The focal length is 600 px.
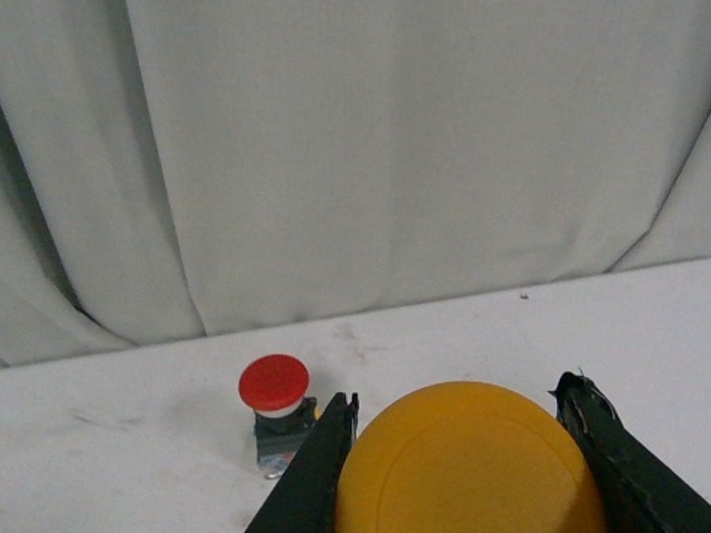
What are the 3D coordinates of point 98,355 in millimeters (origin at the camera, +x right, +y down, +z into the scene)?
(-193, 67, 455)

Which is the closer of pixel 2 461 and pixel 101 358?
pixel 2 461

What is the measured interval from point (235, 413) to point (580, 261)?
0.940 ft

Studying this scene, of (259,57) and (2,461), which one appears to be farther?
(2,461)

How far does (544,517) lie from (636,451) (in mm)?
15

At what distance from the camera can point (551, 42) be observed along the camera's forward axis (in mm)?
320

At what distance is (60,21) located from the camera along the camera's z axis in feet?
0.885

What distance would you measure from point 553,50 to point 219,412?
30.9 centimetres

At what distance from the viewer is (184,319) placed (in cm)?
44.1

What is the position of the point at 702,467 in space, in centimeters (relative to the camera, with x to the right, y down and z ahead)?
(21.4, 12.4, 35.4)

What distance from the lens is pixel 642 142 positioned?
384 millimetres

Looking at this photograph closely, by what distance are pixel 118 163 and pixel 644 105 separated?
31.4 centimetres

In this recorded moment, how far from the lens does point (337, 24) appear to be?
0.963ft

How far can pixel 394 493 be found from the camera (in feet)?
0.245

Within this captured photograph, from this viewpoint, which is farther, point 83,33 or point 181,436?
point 181,436

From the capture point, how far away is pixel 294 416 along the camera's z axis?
335mm

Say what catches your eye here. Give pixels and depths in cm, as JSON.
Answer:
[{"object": "yellow button", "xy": [470, 509], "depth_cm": 7.3}]

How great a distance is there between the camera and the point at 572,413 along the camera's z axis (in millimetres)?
85
